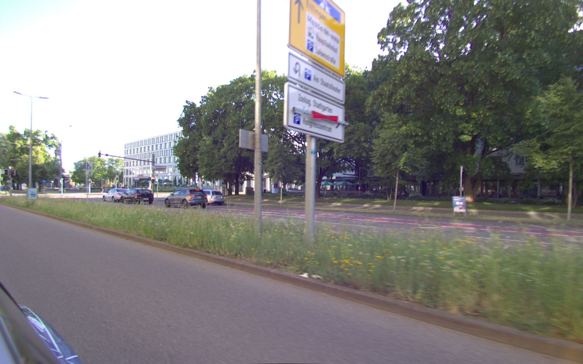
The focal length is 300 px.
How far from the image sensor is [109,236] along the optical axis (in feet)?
29.3

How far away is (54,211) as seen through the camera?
15.1m

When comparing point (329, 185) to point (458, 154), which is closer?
point (458, 154)

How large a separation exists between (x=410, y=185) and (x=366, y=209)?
468cm

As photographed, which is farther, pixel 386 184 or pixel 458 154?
pixel 386 184

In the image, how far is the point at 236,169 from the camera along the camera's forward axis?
139 ft

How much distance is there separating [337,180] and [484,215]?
2032 inches

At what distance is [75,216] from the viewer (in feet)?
42.5

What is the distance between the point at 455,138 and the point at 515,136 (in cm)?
777

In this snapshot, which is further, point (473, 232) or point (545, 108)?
point (545, 108)

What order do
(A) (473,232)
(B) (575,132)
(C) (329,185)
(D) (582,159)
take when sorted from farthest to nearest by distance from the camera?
(C) (329,185), (D) (582,159), (B) (575,132), (A) (473,232)

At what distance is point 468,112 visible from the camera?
2012cm

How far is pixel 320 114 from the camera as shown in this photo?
588 centimetres

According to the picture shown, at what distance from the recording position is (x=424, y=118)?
26.9 meters

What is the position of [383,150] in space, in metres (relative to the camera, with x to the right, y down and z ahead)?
(6.72, -2.08, 21.00)

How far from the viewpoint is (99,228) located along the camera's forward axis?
9.88 m

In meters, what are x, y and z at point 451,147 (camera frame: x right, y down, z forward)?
(11.05, -2.21, 20.36)

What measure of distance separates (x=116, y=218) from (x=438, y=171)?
84.4 feet

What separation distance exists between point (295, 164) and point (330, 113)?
24.7m

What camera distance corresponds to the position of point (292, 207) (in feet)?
93.1

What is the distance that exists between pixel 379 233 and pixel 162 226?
6.71m

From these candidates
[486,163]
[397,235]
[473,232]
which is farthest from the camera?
[486,163]

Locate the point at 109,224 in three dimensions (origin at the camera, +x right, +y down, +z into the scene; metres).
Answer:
(-6.03, 1.44, 10.27)
